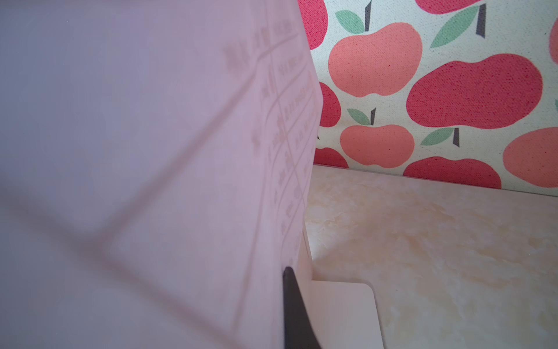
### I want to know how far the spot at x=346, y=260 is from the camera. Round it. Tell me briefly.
It's roughly 0.42 m from the lens.

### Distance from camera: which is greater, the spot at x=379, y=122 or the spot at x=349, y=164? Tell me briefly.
The spot at x=349, y=164 lies farther out.

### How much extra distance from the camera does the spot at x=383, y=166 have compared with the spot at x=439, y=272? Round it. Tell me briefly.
0.21 m farther.

